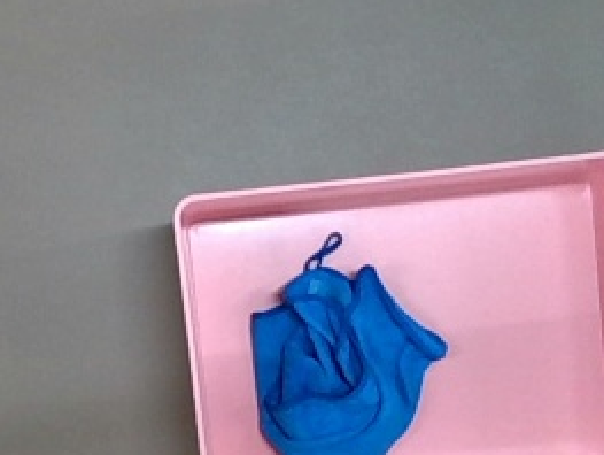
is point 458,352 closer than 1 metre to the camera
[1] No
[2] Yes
2
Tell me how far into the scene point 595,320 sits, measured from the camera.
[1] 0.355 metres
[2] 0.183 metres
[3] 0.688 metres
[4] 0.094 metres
3
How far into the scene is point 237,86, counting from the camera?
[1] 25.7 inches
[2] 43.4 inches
1
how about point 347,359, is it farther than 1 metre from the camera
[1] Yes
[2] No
2
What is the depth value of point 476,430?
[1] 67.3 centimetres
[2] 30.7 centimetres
1
